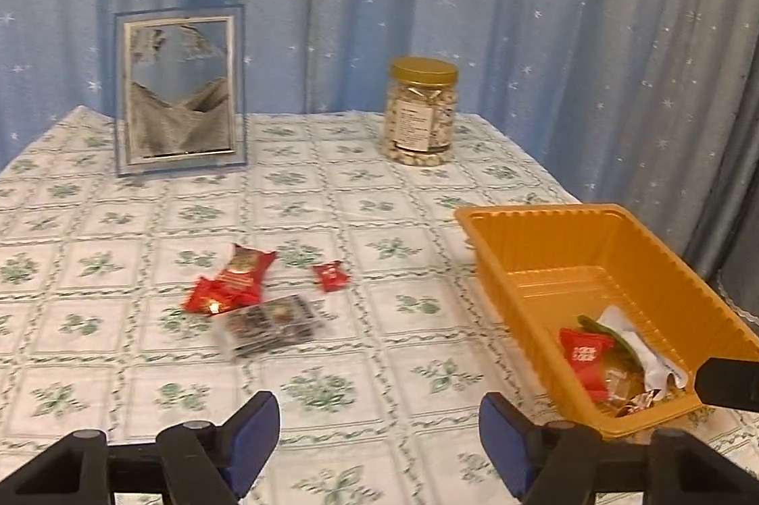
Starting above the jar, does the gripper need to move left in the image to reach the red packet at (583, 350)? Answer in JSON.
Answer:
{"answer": "no"}
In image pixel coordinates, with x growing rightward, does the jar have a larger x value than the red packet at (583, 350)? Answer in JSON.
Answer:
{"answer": "no"}
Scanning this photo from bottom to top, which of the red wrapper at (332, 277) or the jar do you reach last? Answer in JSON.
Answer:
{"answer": "the jar"}
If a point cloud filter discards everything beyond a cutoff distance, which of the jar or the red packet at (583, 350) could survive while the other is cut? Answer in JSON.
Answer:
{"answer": "the red packet"}
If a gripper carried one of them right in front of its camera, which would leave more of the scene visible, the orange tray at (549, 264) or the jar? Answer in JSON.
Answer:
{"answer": "the jar"}
